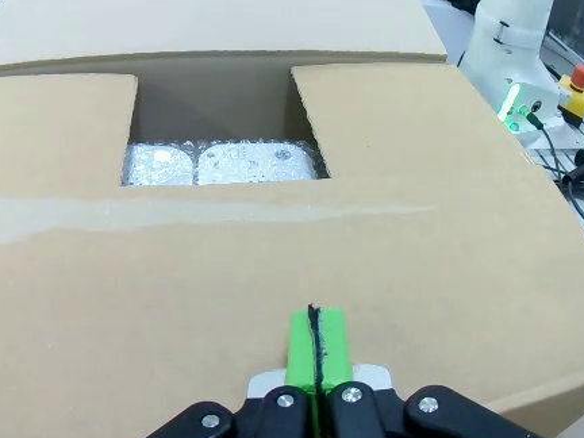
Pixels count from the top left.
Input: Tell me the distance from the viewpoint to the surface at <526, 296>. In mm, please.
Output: 188 millimetres.
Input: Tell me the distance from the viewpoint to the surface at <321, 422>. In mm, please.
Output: The camera is 112 millimetres from the surface at <321, 422>.
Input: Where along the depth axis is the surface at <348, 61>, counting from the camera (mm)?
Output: Roughly 322 millimetres from the viewpoint.
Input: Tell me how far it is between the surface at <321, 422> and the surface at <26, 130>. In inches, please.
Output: I'd say 8.5 inches.
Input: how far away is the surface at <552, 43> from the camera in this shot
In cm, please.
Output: 302.5 centimetres.
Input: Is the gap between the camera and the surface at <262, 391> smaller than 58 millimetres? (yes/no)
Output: No.
